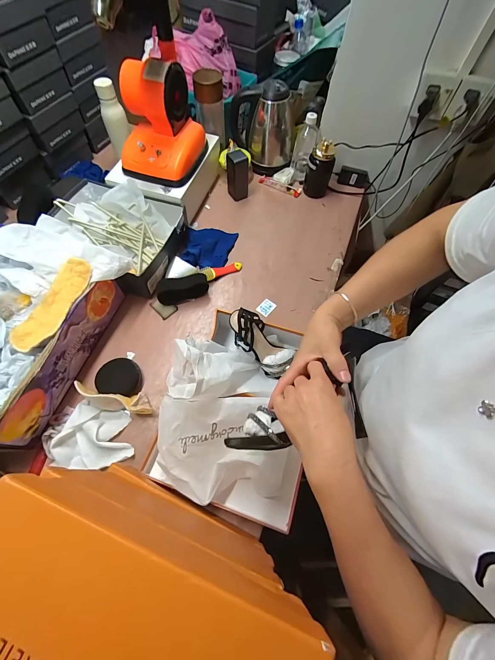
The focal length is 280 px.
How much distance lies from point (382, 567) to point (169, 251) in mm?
735

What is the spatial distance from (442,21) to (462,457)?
2.833 feet

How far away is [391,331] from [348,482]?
0.901 metres

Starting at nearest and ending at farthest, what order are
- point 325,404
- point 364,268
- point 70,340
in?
point 325,404 < point 364,268 < point 70,340

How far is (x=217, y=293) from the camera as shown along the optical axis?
74.4 cm

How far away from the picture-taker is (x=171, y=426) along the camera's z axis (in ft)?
1.678

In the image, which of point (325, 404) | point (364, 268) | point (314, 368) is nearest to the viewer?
point (325, 404)

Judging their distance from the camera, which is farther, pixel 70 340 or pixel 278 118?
pixel 278 118

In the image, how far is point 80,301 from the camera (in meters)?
0.559

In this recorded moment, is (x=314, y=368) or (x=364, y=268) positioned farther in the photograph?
(x=364, y=268)

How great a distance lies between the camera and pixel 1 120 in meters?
0.685

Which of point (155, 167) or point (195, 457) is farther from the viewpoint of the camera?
point (155, 167)

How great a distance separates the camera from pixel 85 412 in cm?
57.6

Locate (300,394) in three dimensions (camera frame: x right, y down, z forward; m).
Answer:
(0.062, 0.075, 0.325)

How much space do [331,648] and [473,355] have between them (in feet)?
0.802

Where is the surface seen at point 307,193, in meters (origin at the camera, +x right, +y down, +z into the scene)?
(0.195, -0.445, 0.911)

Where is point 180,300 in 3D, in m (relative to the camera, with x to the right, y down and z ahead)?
(-0.171, -0.075, 0.709)

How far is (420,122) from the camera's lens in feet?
2.358

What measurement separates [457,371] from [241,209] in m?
0.788

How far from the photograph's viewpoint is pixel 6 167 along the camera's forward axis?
2.446 feet

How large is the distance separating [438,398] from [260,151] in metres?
0.949

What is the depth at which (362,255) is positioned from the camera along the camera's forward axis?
1.128 meters

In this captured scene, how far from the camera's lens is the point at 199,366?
483 mm
